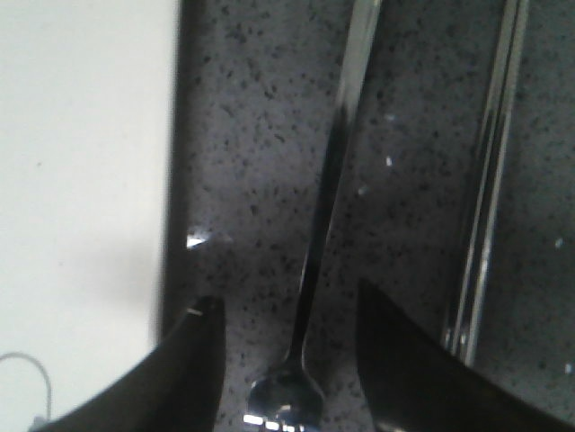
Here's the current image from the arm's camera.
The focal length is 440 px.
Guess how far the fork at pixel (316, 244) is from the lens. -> That's 15.0 cm.
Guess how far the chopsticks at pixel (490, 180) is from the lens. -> That's 14.7 cm.
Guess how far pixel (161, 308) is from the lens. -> That's 15.1 cm.
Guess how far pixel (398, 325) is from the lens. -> That's 9.3 cm.
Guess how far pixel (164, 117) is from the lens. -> That's 14.4 cm.
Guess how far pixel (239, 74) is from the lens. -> That's 14.5 cm.
